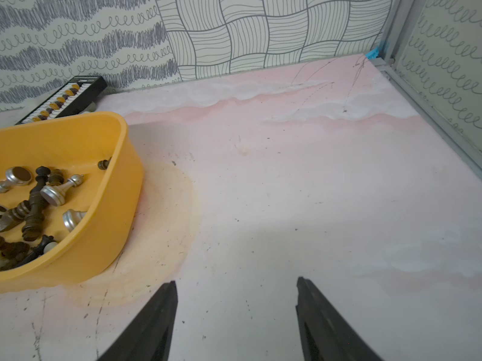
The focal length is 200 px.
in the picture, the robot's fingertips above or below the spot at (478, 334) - above
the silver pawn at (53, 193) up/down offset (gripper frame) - down 1.1 in
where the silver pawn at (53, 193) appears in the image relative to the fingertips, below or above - above
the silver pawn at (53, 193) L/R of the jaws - left
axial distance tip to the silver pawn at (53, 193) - 5.0 in
